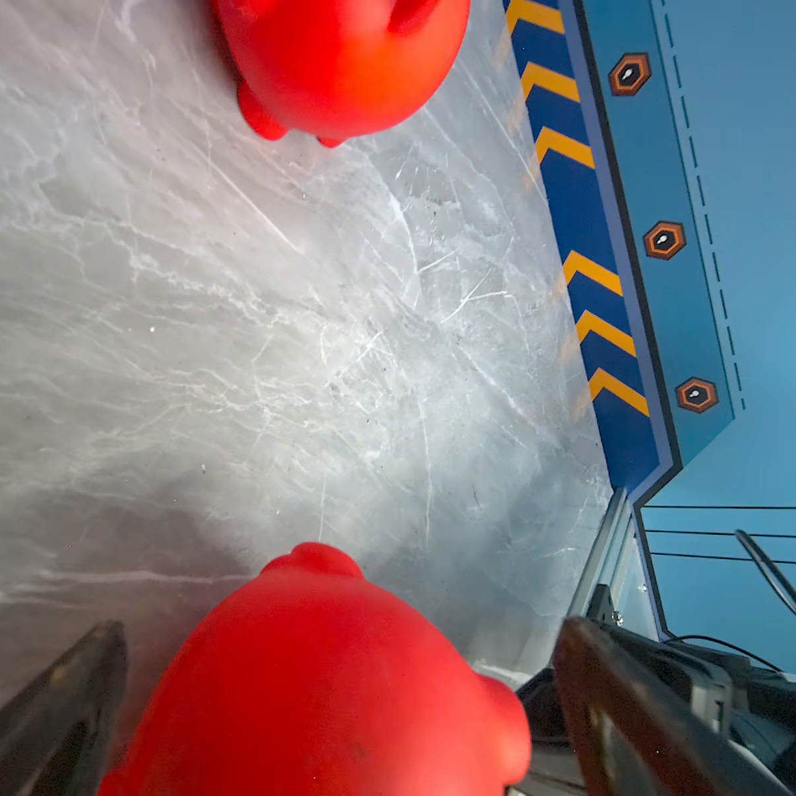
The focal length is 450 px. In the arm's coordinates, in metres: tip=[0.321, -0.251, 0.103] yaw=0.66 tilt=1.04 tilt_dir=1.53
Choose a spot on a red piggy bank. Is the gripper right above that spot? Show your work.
Red piggy bank: at (343, 64)
Spot straight below the gripper: (155, 594)
Gap right in the image ≈ 0.022 m
Gap up in the image ≈ 0.180 m
Image right, in the arm's axes = (cos(yaw), sin(yaw)) = (cos(0.66), sin(0.66)) = (0.790, 0.613)
Image up, in the arm's axes = (-sin(yaw), cos(yaw)) = (-0.613, 0.790)
Move = gap right × image right + gap up × image up = 0.022 × (0.790, 0.613) + 0.180 × (-0.613, 0.790) = (-0.093, 0.156) m
New position = tip + move = (0.321, -0.251) + (-0.093, 0.156) = (0.228, -0.095) m
Length of the move = √((-0.093)² + 0.156²) = 0.182 m
Lined up (within 0.02 m)? 0.182 ≥ 0.02, so no
